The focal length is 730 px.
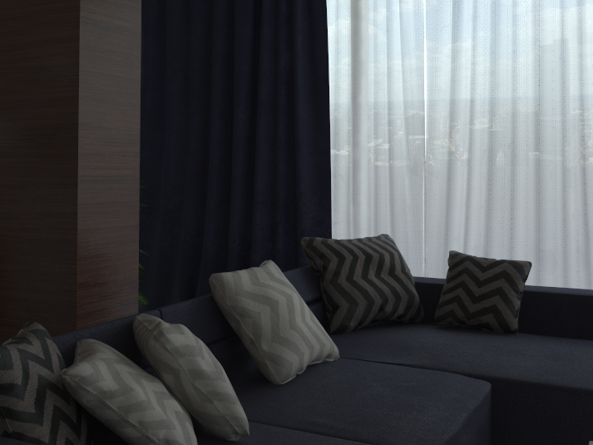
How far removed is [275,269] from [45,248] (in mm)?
1247

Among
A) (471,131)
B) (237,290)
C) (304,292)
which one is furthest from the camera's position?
(471,131)

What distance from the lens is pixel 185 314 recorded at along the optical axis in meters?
2.61

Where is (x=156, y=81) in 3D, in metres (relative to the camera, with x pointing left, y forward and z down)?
(1.01, 5.21, -1.02)

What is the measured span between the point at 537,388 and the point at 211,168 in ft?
9.23

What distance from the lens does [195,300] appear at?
8.79ft

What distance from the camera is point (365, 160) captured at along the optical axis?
462cm

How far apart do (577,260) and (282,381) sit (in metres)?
2.22

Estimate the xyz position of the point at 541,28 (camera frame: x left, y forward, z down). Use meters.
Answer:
(-1.37, 4.04, -1.08)

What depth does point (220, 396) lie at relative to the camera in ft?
6.88

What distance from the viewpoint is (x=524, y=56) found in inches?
164

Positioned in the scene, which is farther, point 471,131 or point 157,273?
point 157,273

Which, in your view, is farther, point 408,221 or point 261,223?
point 261,223

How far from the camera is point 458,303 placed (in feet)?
11.7

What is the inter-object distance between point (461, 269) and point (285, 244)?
58.3 inches

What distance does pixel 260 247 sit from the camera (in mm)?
4871

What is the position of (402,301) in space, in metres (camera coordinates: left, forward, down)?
(-0.52, 3.64, 0.38)

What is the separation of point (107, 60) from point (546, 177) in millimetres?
2466

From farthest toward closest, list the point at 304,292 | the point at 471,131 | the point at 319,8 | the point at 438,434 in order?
the point at 319,8 → the point at 471,131 → the point at 304,292 → the point at 438,434

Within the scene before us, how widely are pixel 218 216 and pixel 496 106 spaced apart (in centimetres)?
199

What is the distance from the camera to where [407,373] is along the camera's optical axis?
2.83 meters

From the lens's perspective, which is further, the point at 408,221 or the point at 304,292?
the point at 408,221

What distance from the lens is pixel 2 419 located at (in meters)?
1.63
